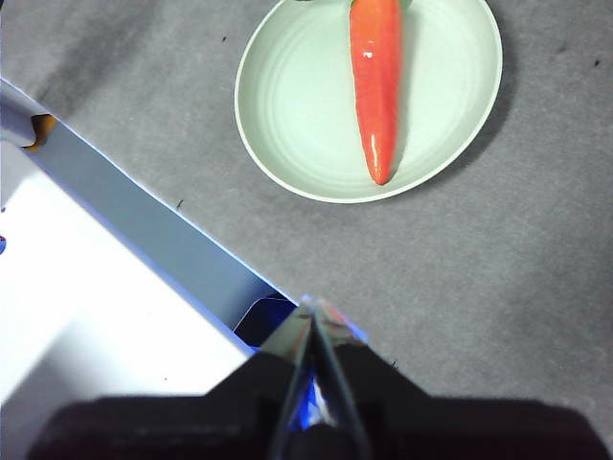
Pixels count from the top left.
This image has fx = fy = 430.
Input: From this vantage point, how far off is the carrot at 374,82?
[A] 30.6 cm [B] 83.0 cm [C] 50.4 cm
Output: A
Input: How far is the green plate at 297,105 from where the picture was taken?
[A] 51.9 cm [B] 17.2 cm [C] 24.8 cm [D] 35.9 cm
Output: D
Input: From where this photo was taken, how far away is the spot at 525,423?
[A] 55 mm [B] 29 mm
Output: A
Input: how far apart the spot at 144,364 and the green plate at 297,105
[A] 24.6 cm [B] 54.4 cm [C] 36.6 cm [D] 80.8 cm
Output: A
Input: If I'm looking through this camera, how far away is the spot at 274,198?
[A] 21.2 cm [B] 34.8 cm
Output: B
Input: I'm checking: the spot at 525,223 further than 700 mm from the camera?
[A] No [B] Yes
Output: A
